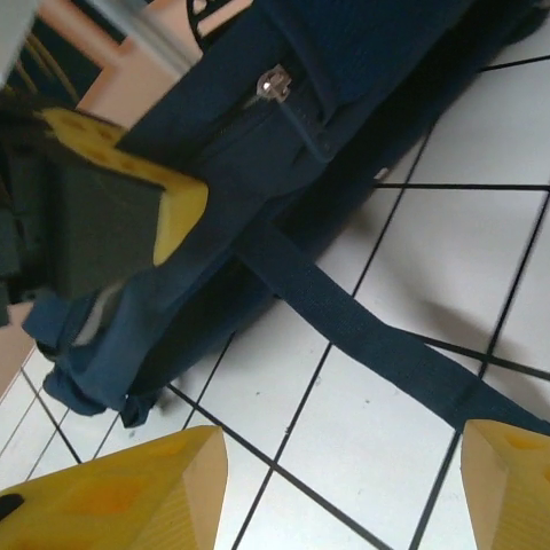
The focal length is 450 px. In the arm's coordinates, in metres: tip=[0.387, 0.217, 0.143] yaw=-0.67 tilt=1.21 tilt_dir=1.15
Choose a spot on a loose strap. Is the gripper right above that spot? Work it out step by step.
Loose strap: at (356, 321)
Spot straight below the gripper: (530, 533)
Offset right in the image: about -0.044 m
Offset up in the image: about 0.090 m
Image right, in the arm's axes = (cos(yaw), sin(yaw)) = (cos(-0.67), sin(-0.67)) = (0.784, -0.621)
Image up, in the arm's axes = (-sin(yaw), cos(yaw)) = (0.621, 0.784)
Move = offset right * image right + offset up * image up = -0.044 * (0.784, -0.621) + 0.090 * (0.621, 0.784) = (0.021, 0.098) m
Goal = tip + move = (0.387, 0.217) + (0.021, 0.098) = (0.408, 0.315) m
Distance to move = sqrt(0.021^2 + 0.098^2) = 0.100 m
Lined up (within 0.02 m)? 0.100 >= 0.02, so no
